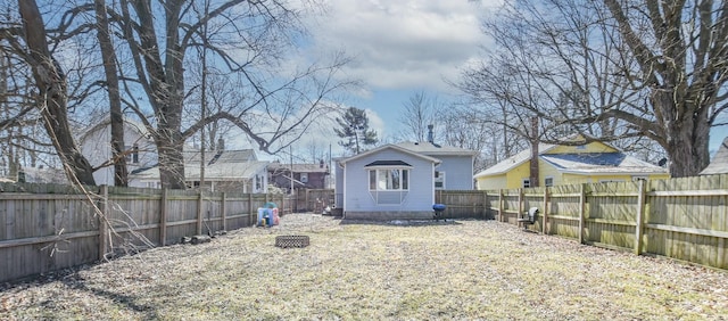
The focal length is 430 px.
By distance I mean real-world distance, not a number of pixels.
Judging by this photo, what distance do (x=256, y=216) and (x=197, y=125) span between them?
6.19 m

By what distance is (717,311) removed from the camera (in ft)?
15.3

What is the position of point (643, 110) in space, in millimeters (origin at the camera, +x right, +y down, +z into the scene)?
(7071, -1253, 10898)

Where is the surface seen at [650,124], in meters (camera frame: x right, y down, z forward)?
(7.27, -0.91, 10.94)

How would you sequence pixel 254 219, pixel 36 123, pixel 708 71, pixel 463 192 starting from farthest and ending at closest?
pixel 463 192, pixel 254 219, pixel 708 71, pixel 36 123

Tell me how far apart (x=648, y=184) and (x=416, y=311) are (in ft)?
19.9

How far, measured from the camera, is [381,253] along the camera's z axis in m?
9.27

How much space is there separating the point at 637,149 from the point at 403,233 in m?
7.62

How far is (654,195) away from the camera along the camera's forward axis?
316 inches

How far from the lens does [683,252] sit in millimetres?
7324

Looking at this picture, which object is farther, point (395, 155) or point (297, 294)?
point (395, 155)

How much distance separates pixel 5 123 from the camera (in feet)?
18.0

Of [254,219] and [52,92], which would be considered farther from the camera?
[254,219]

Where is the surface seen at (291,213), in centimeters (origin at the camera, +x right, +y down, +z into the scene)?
(-440, 322, 2622)

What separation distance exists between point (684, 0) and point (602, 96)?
2.87 metres

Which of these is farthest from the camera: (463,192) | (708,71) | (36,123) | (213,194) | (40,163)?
(463,192)

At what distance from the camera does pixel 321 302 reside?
5.36m

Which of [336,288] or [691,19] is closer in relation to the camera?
[336,288]

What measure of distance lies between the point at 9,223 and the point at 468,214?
59.6ft

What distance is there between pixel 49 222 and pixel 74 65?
103 inches

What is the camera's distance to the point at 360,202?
20.3 m

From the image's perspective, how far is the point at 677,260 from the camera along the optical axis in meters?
7.42

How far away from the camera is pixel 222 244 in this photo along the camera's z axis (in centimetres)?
1118
